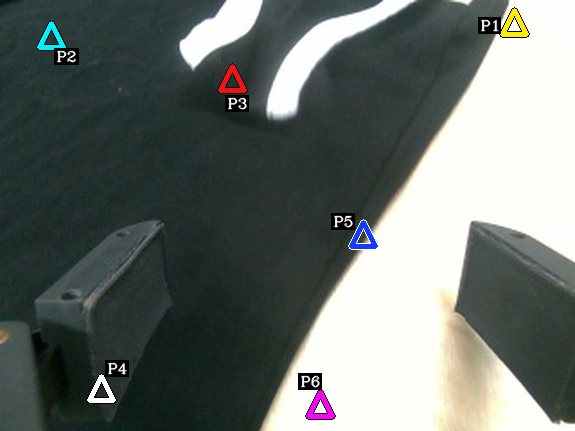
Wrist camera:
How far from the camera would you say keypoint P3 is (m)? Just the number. 0.160
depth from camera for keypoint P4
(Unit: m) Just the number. 0.065
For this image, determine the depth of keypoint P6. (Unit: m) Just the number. 0.101
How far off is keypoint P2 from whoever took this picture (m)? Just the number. 0.187
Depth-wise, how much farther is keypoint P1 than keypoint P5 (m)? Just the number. 0.052
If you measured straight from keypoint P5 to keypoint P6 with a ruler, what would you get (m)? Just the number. 0.051
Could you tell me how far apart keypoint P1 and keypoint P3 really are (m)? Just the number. 0.129
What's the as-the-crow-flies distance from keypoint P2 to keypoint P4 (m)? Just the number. 0.189
